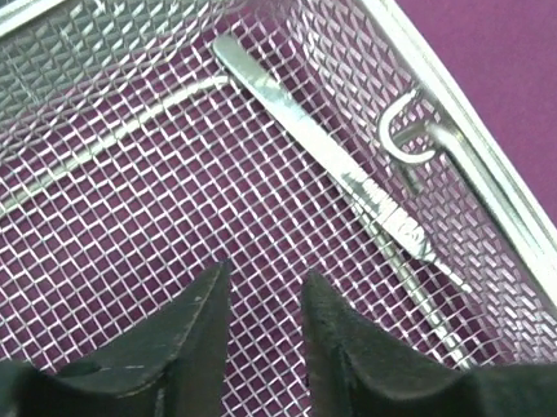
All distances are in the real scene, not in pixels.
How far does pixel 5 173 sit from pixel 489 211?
0.15 m

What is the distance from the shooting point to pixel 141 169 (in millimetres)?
178

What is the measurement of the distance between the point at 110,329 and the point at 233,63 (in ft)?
0.33

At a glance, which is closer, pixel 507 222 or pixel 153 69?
pixel 507 222

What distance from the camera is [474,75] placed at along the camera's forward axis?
0.19 meters

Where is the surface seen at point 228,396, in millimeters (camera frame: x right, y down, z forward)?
(-17, 65, 172)

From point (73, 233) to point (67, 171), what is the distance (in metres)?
0.02

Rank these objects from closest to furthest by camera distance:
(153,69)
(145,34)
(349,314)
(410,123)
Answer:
(349,314)
(410,123)
(145,34)
(153,69)

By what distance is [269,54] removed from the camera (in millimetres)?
182

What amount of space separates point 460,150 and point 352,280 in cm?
7.9

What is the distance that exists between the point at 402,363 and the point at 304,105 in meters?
0.12

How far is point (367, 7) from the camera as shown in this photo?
11.2 cm

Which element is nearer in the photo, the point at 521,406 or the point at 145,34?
the point at 521,406

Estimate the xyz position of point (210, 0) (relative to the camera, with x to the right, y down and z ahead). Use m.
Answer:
(-0.021, -0.065, 0.158)

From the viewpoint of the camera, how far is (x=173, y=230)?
0.578ft

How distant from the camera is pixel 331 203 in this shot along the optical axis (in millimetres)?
180

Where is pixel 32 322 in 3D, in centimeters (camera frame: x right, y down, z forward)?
(-8.3, 3.8, 16.8)

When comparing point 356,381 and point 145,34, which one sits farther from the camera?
point 145,34

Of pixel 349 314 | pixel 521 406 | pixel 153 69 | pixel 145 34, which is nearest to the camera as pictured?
pixel 521 406

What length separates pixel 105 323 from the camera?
0.17 meters

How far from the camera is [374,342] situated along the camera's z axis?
90 millimetres

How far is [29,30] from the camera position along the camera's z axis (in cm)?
11.7

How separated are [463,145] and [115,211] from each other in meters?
0.12
